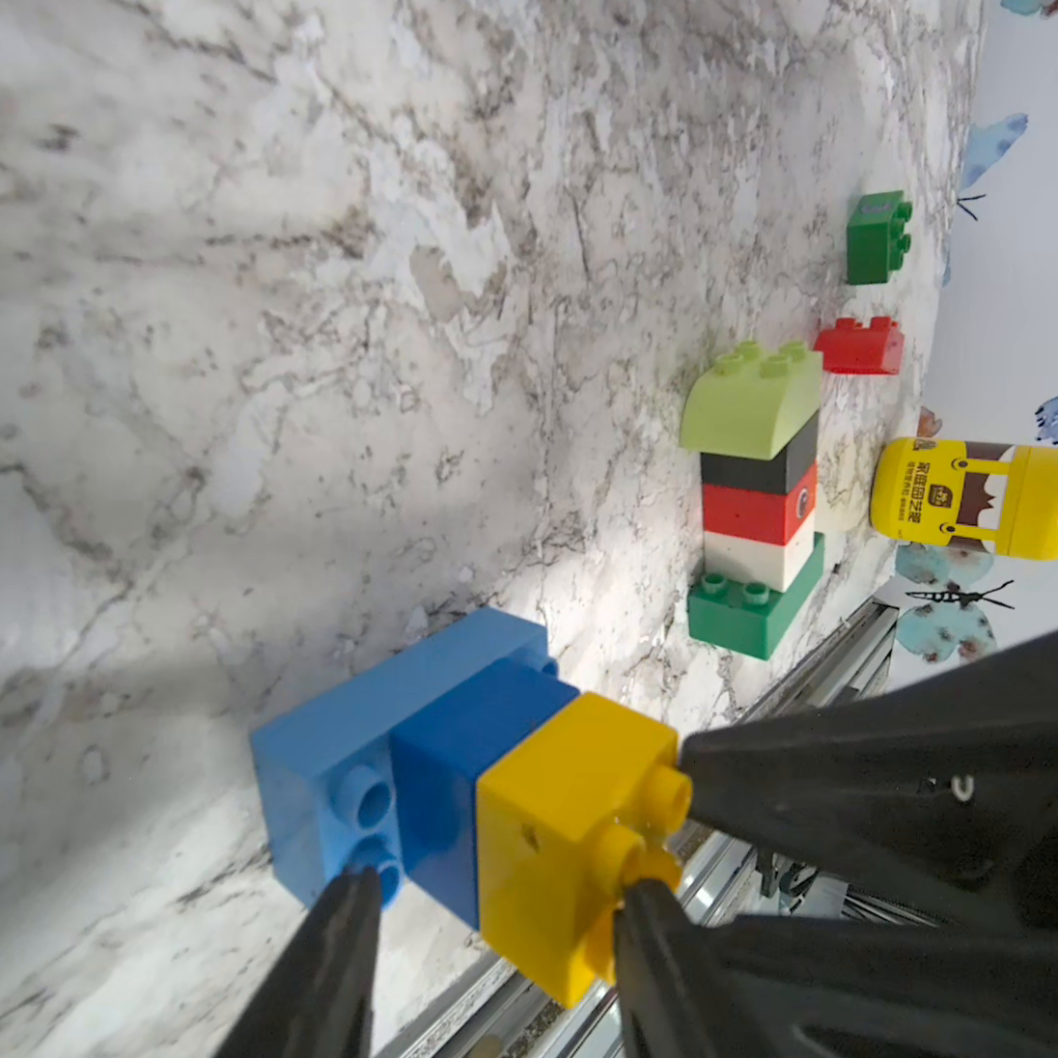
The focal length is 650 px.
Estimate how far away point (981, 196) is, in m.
0.603
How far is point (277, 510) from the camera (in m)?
0.113
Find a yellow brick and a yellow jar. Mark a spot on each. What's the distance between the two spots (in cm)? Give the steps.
Yellow brick: at (582, 802), depth ≈ 9.5 cm
Yellow jar: at (994, 496), depth ≈ 43.7 cm
Offset in the image plane ≈ 33.1 cm
Depth offset = 43.7 - 9.5 = 34.2 cm
Straight-line distance = sqrt(offset in the image plane^2 + depth offset^2) = sqrt(33.1^2 + 34.2^2) = 47.6 cm
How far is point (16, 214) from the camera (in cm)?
7.9
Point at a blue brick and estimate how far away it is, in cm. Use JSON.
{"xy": [319, 750], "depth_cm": 11.0}
